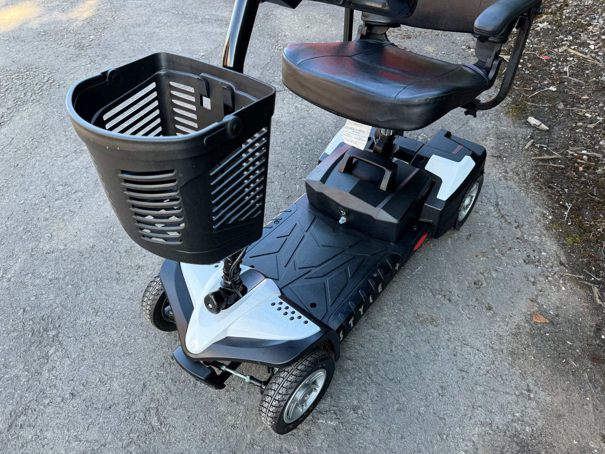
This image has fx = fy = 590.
- As seen in the photo, which lies farther from the camera: the white front shroud at column 240, row 312 or the black rubber floor deck?
- The black rubber floor deck
- Tell me the actual length of the seat cushion. A rough figure will do.
- Around 425 millimetres
- How far is the seat cushion from me, looking through this camera? A rough figure will do.
- Around 1225 millimetres
